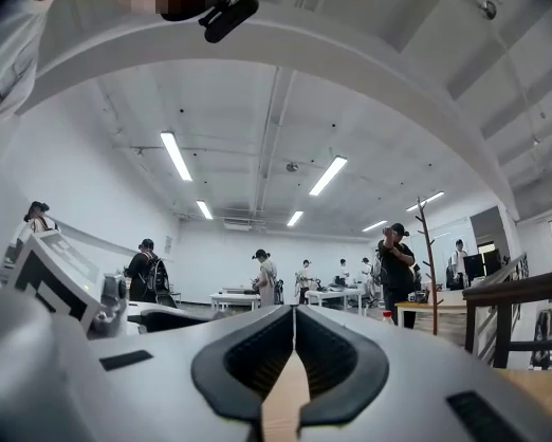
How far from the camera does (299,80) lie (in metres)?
1.835

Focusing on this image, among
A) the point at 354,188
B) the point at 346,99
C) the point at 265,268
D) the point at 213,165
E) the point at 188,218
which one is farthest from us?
the point at 188,218

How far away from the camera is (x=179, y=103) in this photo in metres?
1.996

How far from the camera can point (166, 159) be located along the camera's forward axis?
10.127 ft

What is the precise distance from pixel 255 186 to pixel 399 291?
3.827 metres

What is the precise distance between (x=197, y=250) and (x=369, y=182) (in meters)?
6.039

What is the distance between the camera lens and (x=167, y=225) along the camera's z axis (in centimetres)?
475.9

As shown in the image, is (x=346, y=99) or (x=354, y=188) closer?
(x=346, y=99)

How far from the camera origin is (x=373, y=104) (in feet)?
6.572

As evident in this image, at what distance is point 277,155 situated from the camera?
334.8 centimetres

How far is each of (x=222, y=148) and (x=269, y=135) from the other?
3.204 feet

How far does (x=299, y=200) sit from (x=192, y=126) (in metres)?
3.627

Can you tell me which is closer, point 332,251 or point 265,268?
point 265,268

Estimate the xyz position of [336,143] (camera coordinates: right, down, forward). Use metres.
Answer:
(1.207, -1.599, 2.941)

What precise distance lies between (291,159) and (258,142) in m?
0.895

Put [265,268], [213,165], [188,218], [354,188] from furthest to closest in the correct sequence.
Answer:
[188,218]
[354,188]
[213,165]
[265,268]

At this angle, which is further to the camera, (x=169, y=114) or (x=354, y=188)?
(x=354, y=188)

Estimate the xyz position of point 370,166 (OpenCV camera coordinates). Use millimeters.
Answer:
(2315, -1382, 3465)

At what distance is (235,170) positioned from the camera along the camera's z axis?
143.61 inches

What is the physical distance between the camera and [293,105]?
222.1 cm

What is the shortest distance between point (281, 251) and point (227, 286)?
2.281 meters

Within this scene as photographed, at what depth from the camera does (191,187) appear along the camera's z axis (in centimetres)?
423.9

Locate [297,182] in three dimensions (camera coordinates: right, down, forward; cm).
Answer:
(57.7, -105.1, 424.6)
